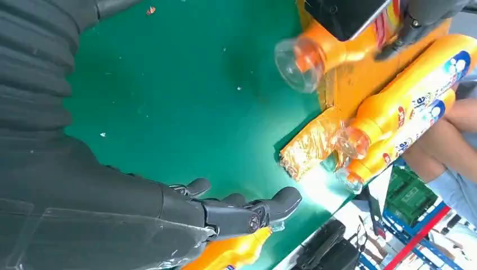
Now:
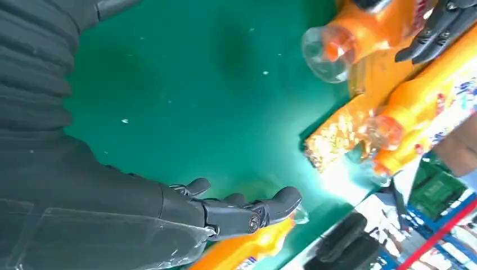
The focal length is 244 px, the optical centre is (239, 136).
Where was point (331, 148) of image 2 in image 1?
[305, 158]
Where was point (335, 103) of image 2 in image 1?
[307, 116]
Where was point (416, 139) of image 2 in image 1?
[383, 149]
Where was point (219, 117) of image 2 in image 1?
[196, 129]
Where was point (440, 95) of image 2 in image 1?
[400, 109]
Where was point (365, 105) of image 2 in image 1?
[336, 117]
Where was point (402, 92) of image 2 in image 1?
[368, 105]
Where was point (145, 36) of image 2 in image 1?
[124, 56]
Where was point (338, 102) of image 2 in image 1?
[309, 115]
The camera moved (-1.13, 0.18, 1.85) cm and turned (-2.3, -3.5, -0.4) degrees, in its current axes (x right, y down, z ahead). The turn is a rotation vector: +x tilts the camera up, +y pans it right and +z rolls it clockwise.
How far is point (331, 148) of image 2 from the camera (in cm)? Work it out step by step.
Match in image 1: (305, 158)
Lens distortion: small
Corrected for the turn = (305, 158) rotated by (2.3, 3.5, 0.4) degrees = (321, 149)
Disparity in x = 321 - 331 = -10 px
Pixels from centre = 321 - 239 = 82 px
Depth = (focal length × move right - pixels from centre × move ahead) / disparity = (244 × (-1.13) - 82 × 1.85) / (-10) = (-275.72 - 151.7) / (-10) = -427.42 / (-10) = 42.7 cm
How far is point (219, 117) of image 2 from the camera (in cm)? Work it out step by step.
Match in image 1: (196, 129)
Lens distortion: small
Corrected for the turn = (196, 129) rotated by (2.3, 3.5, 0.4) degrees = (211, 119)
Disparity in x = 211 - 219 = -8 px, too small to triangulate
Estimated depth ≈ 28.0 cm
